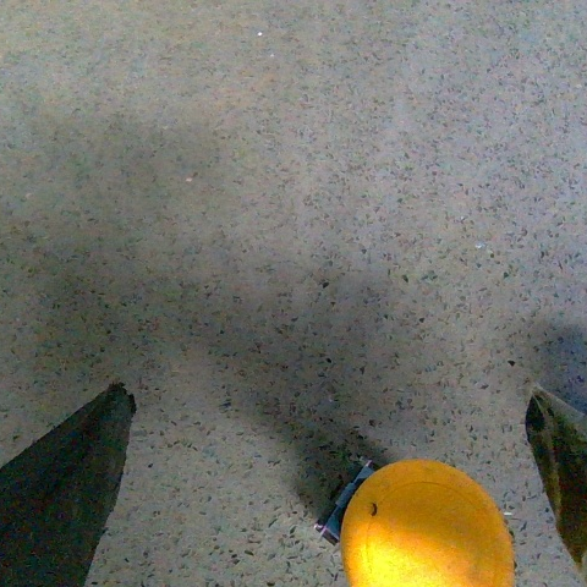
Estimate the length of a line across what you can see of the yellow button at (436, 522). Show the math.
Real size ≈ 3.7 cm
Endpoints: (341, 522), (505, 522)
Size in pixels = 505 − 341 = 164 px
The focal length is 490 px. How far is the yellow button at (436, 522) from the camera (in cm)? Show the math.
Depth = focal length × real size / size in pixels = 490 × 3.7 / 164 = 11.1 cm
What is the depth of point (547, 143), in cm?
25.2
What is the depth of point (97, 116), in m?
0.27
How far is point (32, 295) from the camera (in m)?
0.22
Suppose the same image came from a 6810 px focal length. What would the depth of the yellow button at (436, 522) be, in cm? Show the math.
Depth = focal length × real size / size in pixels = 6810 × 3.7 / 164 = 153.6 cm
